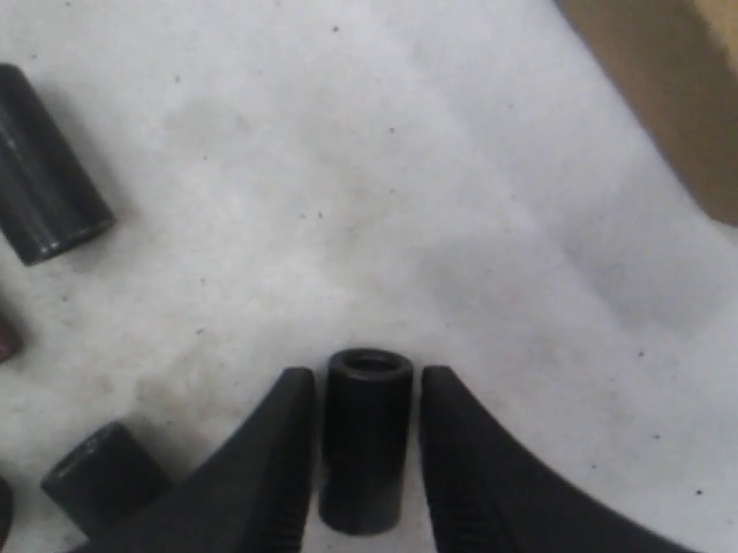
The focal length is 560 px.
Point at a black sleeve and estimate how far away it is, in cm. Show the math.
Location: (369, 449)
Opposite edges: (320, 437), (406, 446)
Apparent size = sqrt((406 - 320)^2 + (446 - 437)^2) = 86 px
True size: about 1.7 cm
Depth = focal length * true size / apparent size = 560 * 1.7 / 86 = 11.1 cm
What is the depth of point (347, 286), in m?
0.12
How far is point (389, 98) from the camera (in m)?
0.12
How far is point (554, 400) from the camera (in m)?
0.13
